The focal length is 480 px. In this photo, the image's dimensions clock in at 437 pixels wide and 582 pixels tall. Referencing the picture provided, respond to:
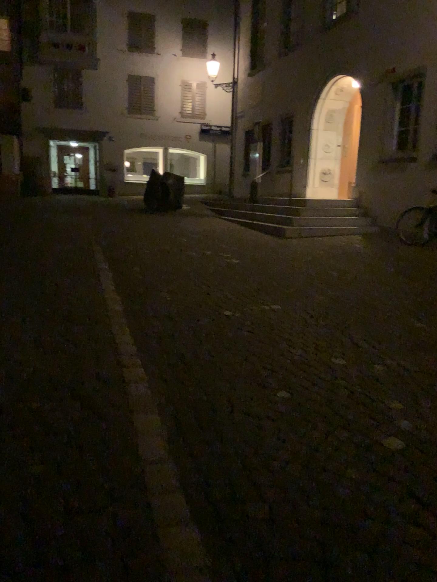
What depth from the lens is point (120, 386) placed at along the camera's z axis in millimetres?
2908

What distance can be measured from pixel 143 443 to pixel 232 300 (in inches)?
104

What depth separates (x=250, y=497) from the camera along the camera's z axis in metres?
2.00

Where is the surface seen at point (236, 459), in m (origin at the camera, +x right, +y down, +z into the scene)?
(0.09, 0.82, 2.27)

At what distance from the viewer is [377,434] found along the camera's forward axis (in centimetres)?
252

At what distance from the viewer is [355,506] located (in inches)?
76.1

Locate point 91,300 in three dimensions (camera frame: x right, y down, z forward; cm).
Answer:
(-120, 15, 458)

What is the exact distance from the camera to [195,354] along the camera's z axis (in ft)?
11.5

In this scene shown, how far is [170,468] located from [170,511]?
0.87 ft

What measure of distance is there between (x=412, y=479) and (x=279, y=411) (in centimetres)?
79

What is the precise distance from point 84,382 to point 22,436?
641mm

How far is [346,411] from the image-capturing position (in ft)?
9.02

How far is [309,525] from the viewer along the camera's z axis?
1848 mm

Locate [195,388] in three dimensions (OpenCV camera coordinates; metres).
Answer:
(-0.13, 0.64, 2.99)

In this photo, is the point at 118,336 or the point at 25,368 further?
the point at 118,336

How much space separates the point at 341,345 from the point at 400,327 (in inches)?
32.2

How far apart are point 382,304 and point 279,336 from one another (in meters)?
1.54

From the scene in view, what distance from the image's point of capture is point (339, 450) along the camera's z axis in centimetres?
237

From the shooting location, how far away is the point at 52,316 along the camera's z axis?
4.10 m
